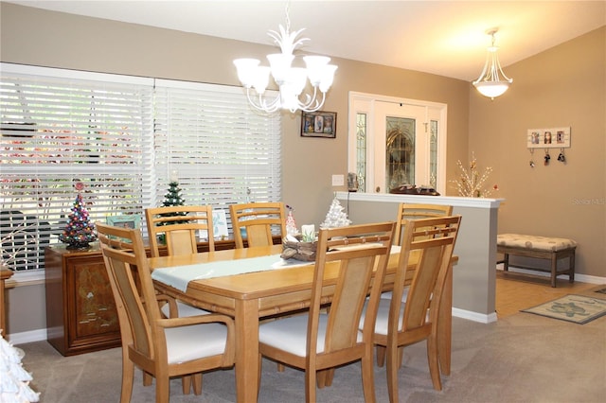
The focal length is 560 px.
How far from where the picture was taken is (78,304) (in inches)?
148

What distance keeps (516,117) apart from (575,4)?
1.80 m

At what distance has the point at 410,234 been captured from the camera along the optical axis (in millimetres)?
2697

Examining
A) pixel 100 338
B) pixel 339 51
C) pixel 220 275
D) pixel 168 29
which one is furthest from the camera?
pixel 339 51

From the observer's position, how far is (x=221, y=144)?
5.03 metres

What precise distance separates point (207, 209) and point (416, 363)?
5.48 feet

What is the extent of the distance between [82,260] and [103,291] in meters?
0.26

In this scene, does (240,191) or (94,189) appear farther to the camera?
(240,191)

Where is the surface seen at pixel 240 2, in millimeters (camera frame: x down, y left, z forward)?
(-1508, 469, 4270)

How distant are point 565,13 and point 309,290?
4.43 metres

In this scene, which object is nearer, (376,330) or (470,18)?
(376,330)

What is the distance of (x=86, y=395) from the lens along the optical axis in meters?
3.10

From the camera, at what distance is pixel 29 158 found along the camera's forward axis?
3996 millimetres

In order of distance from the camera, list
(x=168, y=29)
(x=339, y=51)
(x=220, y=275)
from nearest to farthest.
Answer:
(x=220, y=275), (x=168, y=29), (x=339, y=51)

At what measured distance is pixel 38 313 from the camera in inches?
161

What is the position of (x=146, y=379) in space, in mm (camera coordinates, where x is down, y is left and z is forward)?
(1021, 896, 3227)

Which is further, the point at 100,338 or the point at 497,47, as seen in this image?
the point at 497,47

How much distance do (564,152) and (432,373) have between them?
4.24 m

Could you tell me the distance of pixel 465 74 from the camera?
6.85 meters

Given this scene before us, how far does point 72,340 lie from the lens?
3.75 meters

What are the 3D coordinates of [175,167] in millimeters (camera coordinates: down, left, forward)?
(-283, 1073, 4754)

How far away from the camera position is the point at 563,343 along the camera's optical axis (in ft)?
13.2

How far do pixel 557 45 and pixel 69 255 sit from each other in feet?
18.3
